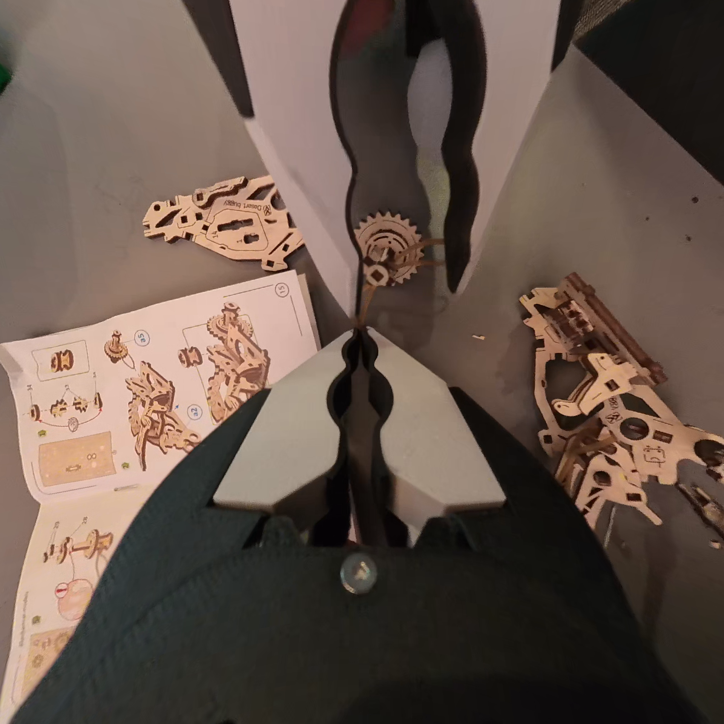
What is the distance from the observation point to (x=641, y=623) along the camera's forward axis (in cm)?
14.5

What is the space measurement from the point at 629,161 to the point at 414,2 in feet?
0.407

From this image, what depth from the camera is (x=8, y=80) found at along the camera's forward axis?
0.538ft

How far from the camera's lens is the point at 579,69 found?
5.86 inches

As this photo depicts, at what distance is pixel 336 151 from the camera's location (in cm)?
7.6

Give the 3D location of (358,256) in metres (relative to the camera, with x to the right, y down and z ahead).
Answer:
(-0.001, -0.032, 0.093)

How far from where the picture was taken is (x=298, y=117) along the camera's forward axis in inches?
2.79

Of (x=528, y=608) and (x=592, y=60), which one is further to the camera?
(x=592, y=60)

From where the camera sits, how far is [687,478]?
14.5cm

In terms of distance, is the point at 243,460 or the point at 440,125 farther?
the point at 440,125

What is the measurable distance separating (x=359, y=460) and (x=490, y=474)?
9.3cm

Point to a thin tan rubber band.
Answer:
(366,301)

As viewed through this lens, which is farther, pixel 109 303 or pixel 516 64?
pixel 109 303

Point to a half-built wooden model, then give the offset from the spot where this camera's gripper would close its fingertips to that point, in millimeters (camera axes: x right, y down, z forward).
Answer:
(611, 411), offset (108, 37, -21)

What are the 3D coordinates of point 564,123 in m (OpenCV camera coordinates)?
(0.100, -0.117, 0.149)

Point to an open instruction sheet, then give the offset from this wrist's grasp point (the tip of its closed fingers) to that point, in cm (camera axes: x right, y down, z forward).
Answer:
(117, 391), offset (-12.1, 3.0, -0.1)

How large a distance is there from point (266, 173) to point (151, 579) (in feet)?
0.561

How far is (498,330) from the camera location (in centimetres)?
15.0

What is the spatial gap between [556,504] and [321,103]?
0.336 feet

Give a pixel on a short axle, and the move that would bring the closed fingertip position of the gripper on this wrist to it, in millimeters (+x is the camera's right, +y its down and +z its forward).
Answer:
(387, 250), offset (12, -36, -10)

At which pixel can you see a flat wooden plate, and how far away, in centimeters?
[223,231], 15.9 centimeters

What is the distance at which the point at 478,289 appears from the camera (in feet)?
0.496
